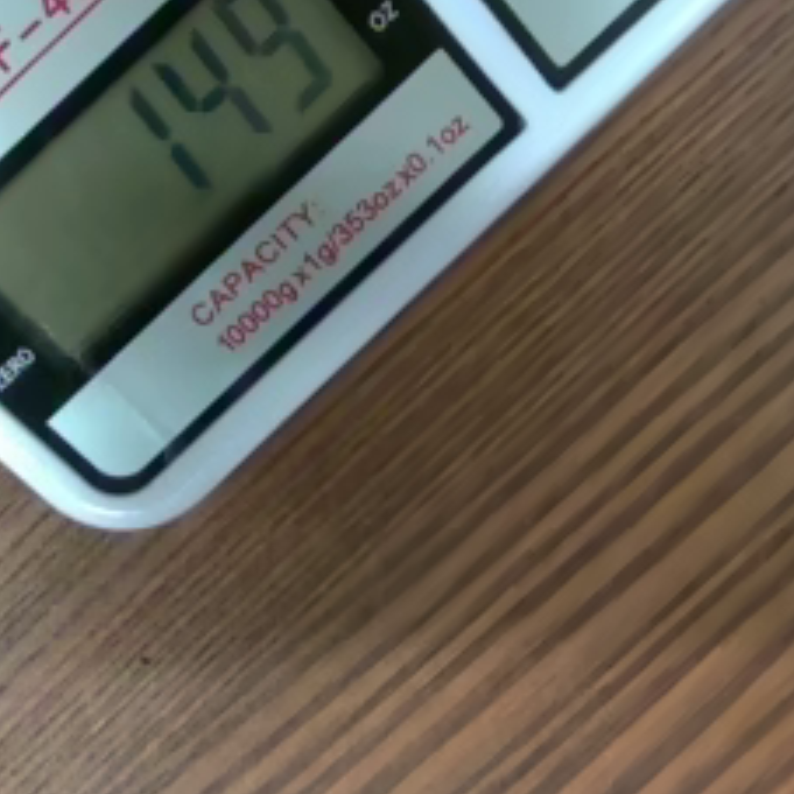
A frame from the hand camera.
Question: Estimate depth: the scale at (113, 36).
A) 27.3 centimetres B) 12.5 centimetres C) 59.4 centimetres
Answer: B) 12.5 centimetres

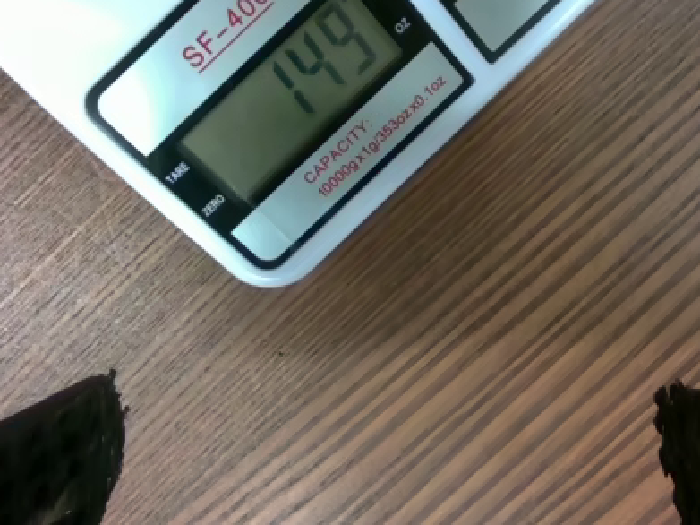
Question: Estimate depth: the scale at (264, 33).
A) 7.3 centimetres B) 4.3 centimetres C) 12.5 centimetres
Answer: C) 12.5 centimetres

